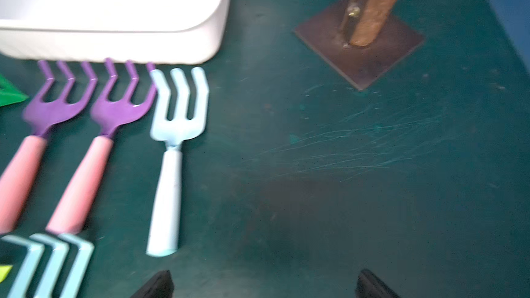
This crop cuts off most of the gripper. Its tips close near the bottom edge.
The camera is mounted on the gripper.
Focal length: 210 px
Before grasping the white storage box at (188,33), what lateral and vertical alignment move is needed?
9 cm left, 12 cm up

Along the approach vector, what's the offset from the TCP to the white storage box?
around 23 cm

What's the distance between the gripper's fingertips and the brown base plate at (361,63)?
around 33 cm

